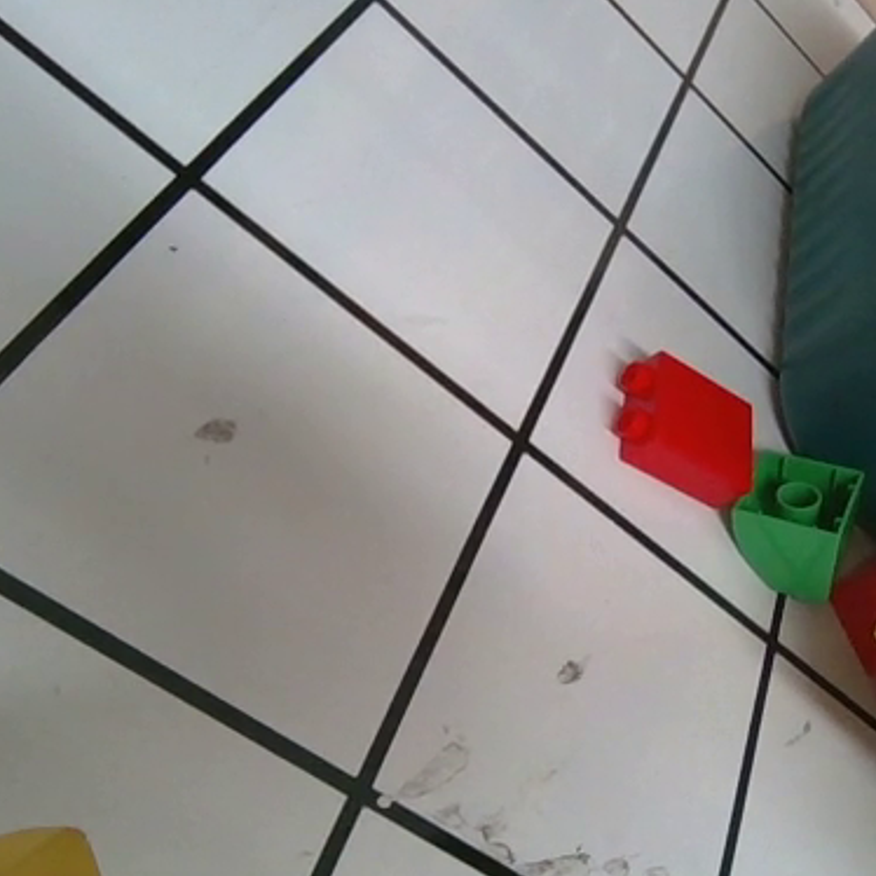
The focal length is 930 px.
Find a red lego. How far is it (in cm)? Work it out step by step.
Location: (680, 427)
Endpoints: (625, 396), (753, 464)
Span in pixels = √((753 − 625)² + (464 − 396)²) = 145 px
Actual span ≈ 4.3 cm
Depth = focal length × actual span / span in pixels = 930 × 4.3 / 145 = 27.6 cm
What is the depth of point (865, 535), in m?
0.32
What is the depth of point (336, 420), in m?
0.21
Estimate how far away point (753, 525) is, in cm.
27.1
